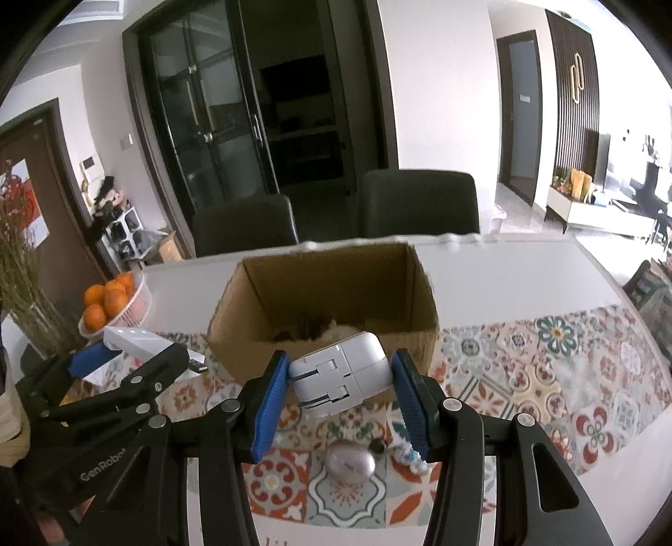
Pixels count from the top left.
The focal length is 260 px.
Let me know the length of the white square power adapter at 342,378. Give it in metres. Number only.
Answer:
0.042
Depth-wise, which is further back, the patterned tablecloth at 546,378 or the white square power adapter at 342,378?
Answer:
patterned tablecloth
